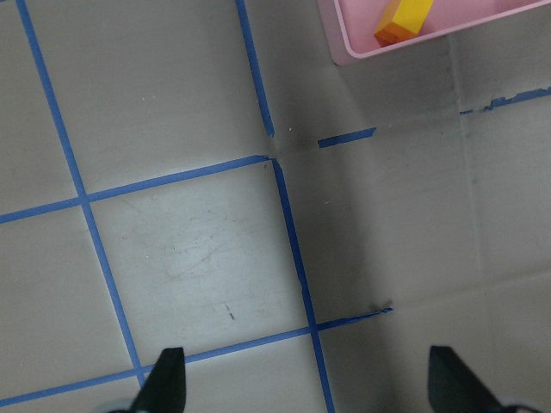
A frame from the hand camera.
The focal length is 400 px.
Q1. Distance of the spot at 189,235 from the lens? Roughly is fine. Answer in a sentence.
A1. Seen from the camera, the spot at 189,235 lies at a depth of 51 centimeters.

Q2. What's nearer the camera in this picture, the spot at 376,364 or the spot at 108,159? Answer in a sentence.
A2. Of the spot at 376,364 and the spot at 108,159, the shallower in depth is the spot at 108,159.

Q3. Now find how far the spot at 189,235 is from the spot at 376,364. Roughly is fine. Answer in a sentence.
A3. The direct distance between the spot at 376,364 and the spot at 189,235 works out to 32 centimeters.

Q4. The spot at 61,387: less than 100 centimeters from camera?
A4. yes

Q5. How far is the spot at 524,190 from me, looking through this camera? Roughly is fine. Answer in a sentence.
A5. Relative to the camera, the spot at 524,190 sits at a depth of 53 centimeters.

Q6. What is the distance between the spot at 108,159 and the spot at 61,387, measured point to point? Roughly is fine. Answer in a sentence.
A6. From the spot at 108,159 to the spot at 61,387 it is 32 centimeters.

